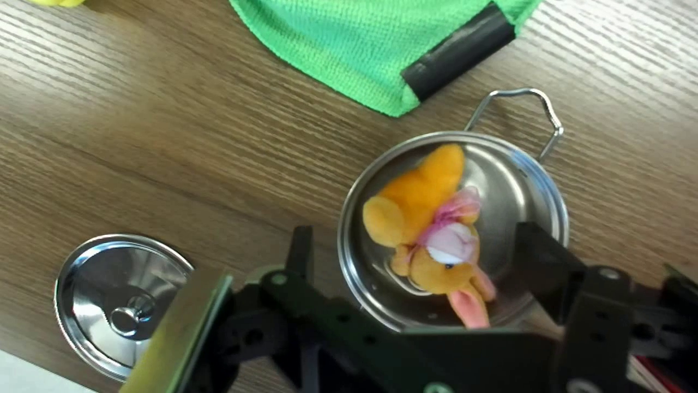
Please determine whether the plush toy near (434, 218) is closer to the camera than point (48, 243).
Yes.

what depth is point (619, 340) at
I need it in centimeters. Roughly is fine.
About 8 centimeters from the camera.

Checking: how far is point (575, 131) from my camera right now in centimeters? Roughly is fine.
Point (575, 131) sits about 19 centimeters away.

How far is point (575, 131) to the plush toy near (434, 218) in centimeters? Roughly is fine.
approx 8 centimeters

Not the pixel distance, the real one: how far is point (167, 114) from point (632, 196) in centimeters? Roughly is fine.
~24 centimeters

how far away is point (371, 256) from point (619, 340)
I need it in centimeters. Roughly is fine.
Roughly 14 centimeters in a straight line.

